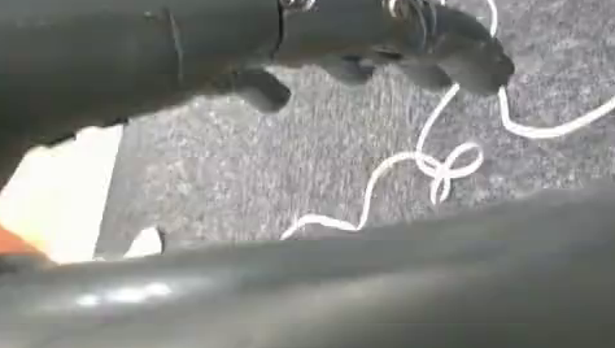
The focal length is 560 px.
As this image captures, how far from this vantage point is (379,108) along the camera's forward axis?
62.2 centimetres

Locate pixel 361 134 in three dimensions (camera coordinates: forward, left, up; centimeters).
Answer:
(62.4, -6.0, 4.3)

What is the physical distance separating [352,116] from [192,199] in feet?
0.812

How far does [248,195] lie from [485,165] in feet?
0.975

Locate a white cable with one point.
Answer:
[507, 121]

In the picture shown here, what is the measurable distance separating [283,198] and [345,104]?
0.130 metres

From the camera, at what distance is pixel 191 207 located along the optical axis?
74.1cm

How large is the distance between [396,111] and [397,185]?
0.088 meters

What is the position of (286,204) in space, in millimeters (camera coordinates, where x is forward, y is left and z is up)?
(652, 24, -36)

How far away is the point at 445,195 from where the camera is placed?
1.750ft

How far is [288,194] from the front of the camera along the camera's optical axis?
2.148ft

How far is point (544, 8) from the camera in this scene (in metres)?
0.532

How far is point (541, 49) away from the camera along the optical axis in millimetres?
524

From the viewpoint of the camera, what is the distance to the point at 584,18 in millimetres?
503

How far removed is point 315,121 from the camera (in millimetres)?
668
